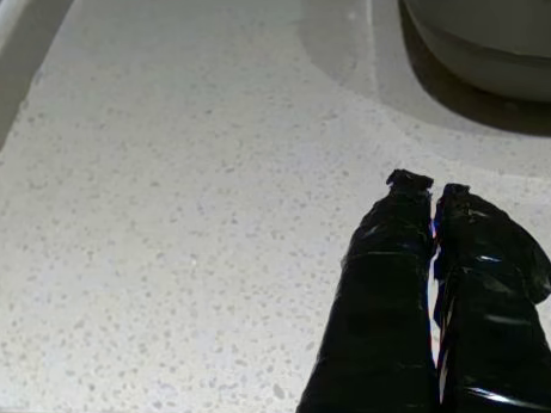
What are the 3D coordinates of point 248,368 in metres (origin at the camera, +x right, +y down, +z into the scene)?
(-0.012, 0.073, 0.348)

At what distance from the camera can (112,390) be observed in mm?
348

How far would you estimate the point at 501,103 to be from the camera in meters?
0.475

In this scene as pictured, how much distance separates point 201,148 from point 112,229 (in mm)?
75

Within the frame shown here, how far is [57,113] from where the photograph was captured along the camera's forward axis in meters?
0.495

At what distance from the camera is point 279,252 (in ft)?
1.304

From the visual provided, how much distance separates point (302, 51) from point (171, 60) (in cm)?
8.6

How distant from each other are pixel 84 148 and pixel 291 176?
0.124 metres

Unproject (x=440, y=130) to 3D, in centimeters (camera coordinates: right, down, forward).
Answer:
(9.9, -4.5, 46.1)

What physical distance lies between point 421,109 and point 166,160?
0.509 feet

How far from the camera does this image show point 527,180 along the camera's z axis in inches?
16.79

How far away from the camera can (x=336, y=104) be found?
483 millimetres

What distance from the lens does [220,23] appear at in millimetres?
557

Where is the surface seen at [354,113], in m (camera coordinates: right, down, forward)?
(0.049, -0.055, 0.477)

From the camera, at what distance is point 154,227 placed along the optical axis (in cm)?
41.9

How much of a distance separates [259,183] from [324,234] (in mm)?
54

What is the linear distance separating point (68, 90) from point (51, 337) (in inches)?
7.61

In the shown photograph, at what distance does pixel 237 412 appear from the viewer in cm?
33.2
